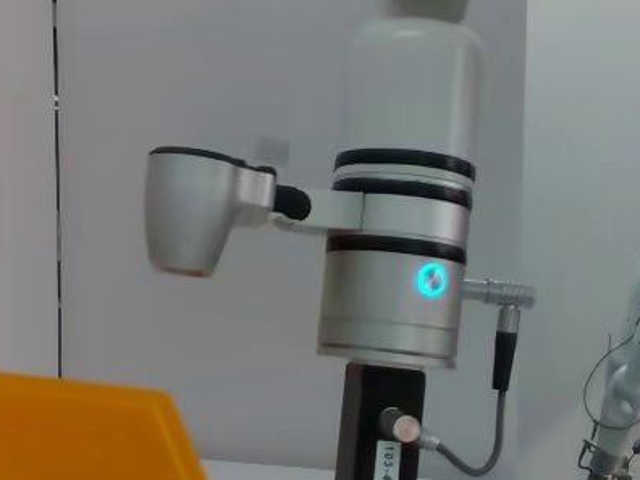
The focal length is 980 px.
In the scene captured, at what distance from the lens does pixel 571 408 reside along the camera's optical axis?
2.397 m

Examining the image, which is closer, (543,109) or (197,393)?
(197,393)

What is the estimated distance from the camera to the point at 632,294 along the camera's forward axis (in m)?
2.019

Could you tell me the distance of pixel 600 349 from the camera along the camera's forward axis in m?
2.372

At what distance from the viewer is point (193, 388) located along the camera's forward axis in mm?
836

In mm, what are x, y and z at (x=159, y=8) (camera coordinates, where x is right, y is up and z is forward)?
(-135, 193, 833)

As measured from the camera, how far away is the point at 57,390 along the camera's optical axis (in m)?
0.503

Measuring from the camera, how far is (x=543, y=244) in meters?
2.380

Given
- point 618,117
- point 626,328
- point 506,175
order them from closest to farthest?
1. point 506,175
2. point 626,328
3. point 618,117

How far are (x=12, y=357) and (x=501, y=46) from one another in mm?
462

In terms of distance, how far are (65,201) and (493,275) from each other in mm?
372

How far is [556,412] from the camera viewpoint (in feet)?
7.897

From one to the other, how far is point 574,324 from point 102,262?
1733 millimetres

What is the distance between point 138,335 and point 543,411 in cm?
175.0

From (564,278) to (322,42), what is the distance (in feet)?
5.563

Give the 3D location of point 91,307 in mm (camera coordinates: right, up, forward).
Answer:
(-201, -60, 855)

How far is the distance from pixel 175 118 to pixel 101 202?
9.9 cm

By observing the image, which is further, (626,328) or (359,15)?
(626,328)

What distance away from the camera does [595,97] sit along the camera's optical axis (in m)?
2.334

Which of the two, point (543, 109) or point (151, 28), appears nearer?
point (151, 28)

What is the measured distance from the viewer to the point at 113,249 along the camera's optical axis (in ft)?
2.785

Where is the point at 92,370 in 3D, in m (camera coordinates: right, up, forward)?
(-0.200, -0.115, 0.857)

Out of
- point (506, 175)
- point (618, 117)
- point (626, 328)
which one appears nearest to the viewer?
point (506, 175)
